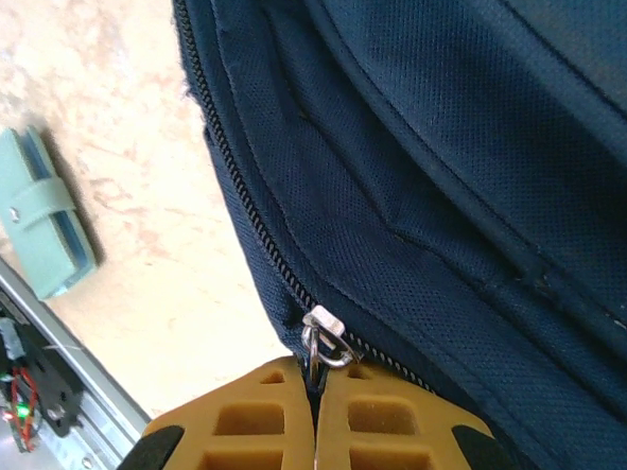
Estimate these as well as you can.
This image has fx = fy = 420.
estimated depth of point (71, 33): 0.240 meters
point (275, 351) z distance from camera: 0.212 meters
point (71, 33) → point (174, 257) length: 0.145 meters
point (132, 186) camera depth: 0.242 meters
